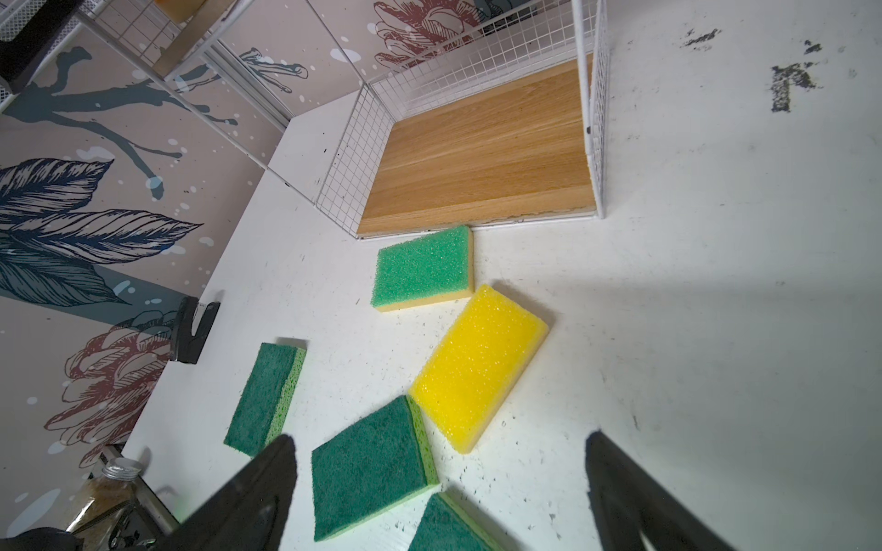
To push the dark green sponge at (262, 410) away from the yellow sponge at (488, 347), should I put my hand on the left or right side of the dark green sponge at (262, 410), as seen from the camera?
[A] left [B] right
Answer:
[B]
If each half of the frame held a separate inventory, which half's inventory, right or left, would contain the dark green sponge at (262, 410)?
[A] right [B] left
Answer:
[B]
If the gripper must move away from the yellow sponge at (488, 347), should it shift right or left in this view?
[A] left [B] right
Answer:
[A]
